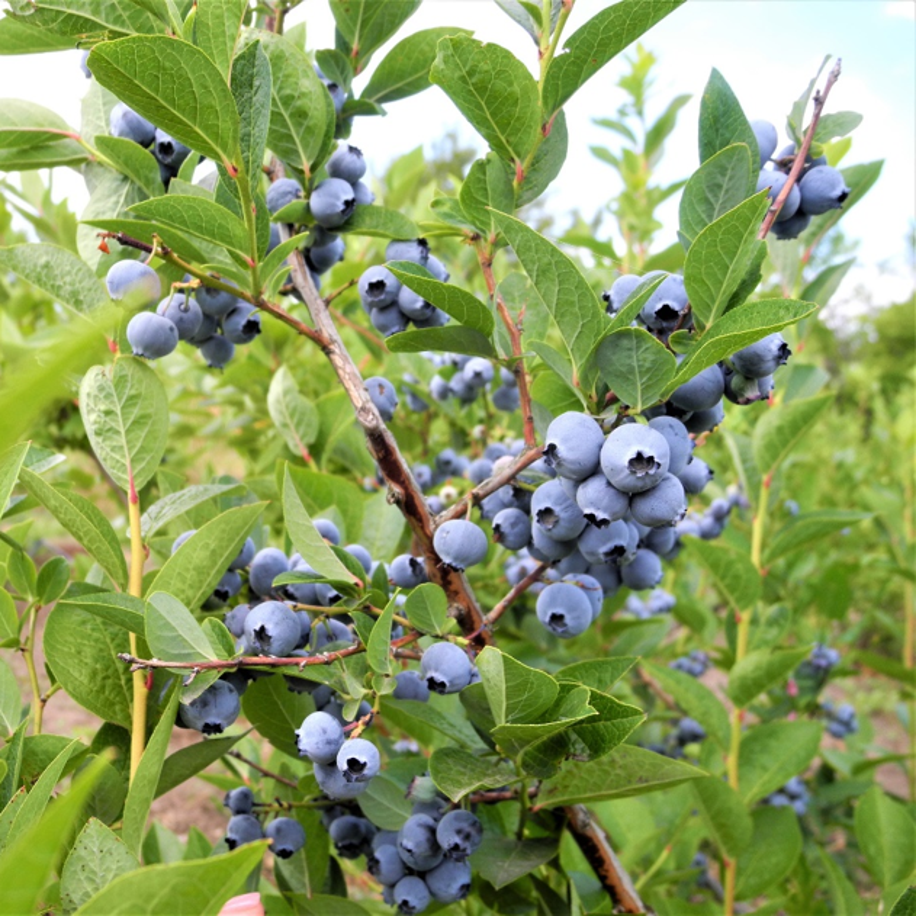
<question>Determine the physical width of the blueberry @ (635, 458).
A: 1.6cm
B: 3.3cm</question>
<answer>A</answer>
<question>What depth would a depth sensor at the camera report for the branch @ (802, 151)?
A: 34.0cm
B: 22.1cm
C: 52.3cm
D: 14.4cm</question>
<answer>A</answer>
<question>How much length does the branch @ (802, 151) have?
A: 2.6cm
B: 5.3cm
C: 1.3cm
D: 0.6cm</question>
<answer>B</answer>
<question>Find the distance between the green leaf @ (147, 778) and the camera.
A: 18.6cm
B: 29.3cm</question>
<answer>B</answer>
